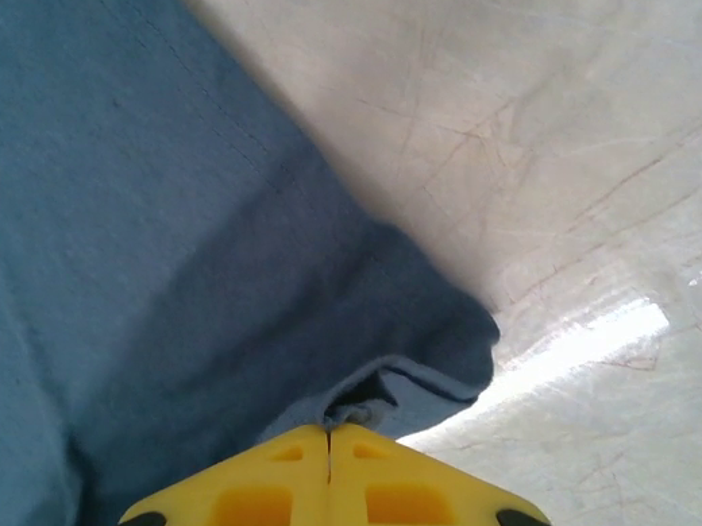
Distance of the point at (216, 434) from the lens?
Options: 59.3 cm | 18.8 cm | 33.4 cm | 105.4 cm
18.8 cm
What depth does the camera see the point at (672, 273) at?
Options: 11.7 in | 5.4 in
5.4 in
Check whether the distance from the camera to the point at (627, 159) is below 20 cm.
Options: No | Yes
Yes
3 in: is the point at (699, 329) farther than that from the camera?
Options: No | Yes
Yes
